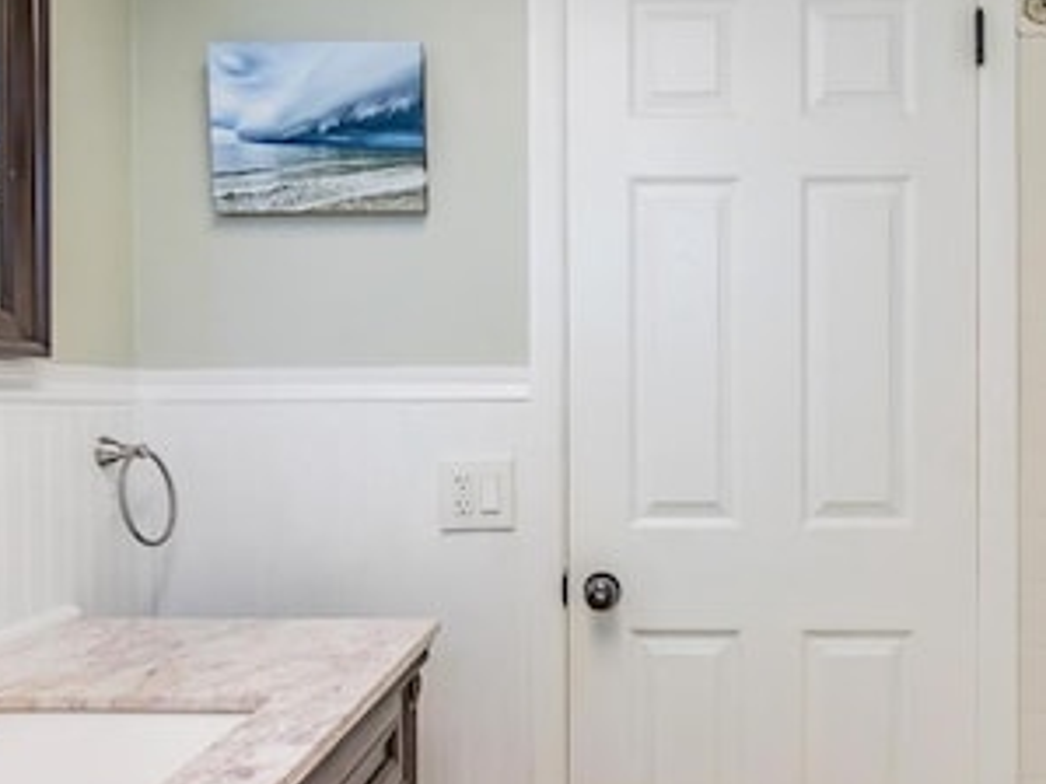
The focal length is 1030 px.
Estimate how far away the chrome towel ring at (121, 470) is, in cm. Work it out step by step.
Opposite edges: (110, 436), (160, 548)
Actual span ≈ 21.9 cm
Span in the image = sqrt((160 - 110)^2 + (548 - 436)^2) = 123 px
Distance from the camera = focal length * actual span / span in the image = 1030 * 21.9 / 123 = 183.4 cm
